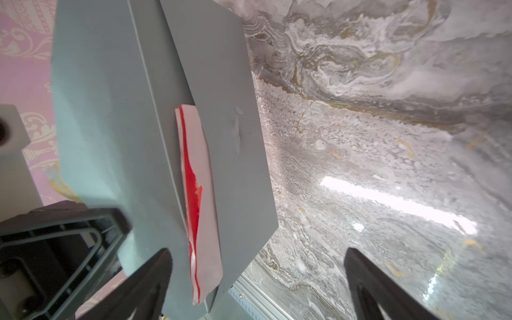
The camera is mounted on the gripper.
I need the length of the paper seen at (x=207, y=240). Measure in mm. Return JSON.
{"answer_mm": 115}
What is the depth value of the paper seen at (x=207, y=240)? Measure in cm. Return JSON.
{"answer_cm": 11.7}
